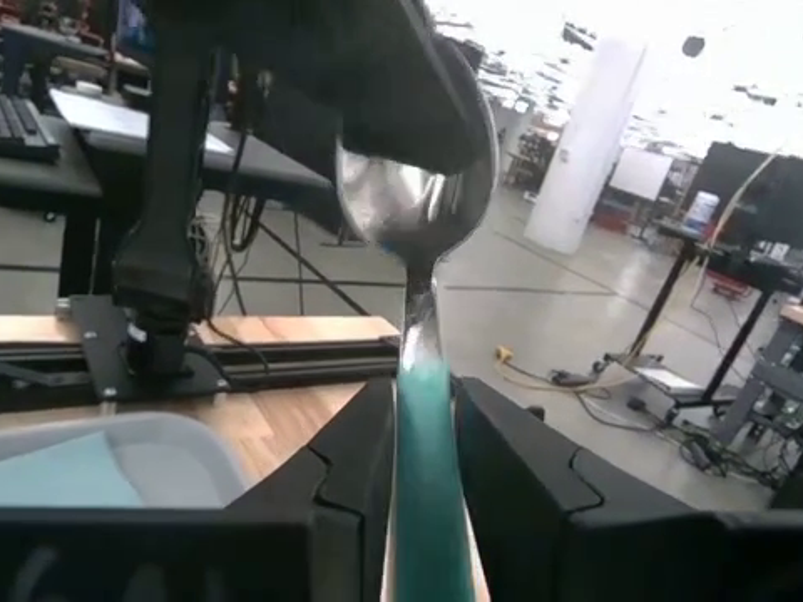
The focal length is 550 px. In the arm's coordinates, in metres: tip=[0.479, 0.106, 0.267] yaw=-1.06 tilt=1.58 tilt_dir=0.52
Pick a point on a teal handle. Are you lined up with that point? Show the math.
Teal handle: pixel (430, 569)
Going straight down, the gripper lands at: (423, 397)
Error right in the picture ≈ 0.003 m
Error up in the picture ≈ -0.029 m
Picture right, in the arm's axes = (cos(yaw), sin(yaw)) = (cos(-1.06), sin(-1.06)) = (0.489, -0.872)
Picture up, in the arm's axes = (-sin(yaw), cos(yaw)) = (0.872, 0.489)
Move = error right * picture right + error up * picture up = 0.003 * (0.489, -0.872) + (-0.029) * (0.872, 0.489) = (-0.024, -0.017) m
Goal = tip + move = (0.479, 0.106) + (-0.024, -0.017) = (0.455, 0.089) m
Distance to move = sqrt((-0.024)^2 + (-0.017)^2) = 0.029 m
Lined up (within 0.02 m)? 0.029 >= 0.02, so no
